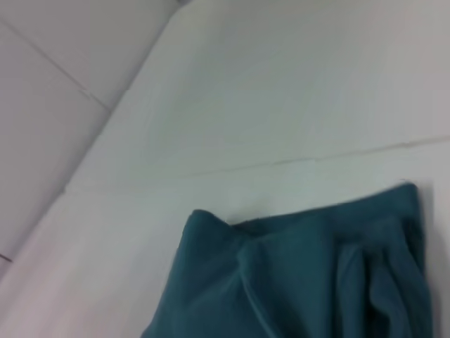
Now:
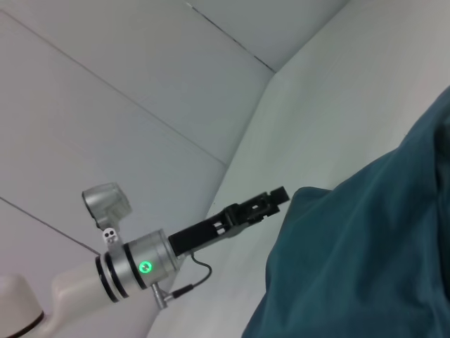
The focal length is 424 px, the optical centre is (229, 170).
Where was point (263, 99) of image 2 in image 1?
[163, 35]
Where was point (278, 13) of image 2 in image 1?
out of view
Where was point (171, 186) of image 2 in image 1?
[33, 130]
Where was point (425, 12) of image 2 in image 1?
[377, 12]
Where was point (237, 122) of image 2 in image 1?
[128, 57]
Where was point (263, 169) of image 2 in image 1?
[154, 139]
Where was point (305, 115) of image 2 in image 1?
[213, 87]
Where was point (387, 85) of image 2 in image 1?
[320, 98]
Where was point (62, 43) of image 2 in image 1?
out of view
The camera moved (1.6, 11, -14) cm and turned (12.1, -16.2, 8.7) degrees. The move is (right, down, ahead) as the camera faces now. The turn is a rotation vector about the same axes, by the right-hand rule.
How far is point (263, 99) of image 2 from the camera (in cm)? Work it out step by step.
Match in image 1: (163, 35)
Lens distortion: small
With the camera's turn undone = (163, 35) rotated by (-12.1, 16.2, -8.7) degrees = (272, 132)
Shift in y = 132 - 99 = 33 px
Pixels from centre = 132 - 170 = -38 px
Depth = (focal length * move down - pixels from centre * move ahead) / shift = (424 * 11 - (-38) * (-14)) / 33 = (4664 - 532) / 33 = 4132 / 33 = 125.2 cm
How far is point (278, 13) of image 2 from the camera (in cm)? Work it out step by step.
Match in image 1: out of view, so can't triangulate
Estimated depth: about 115.2 cm
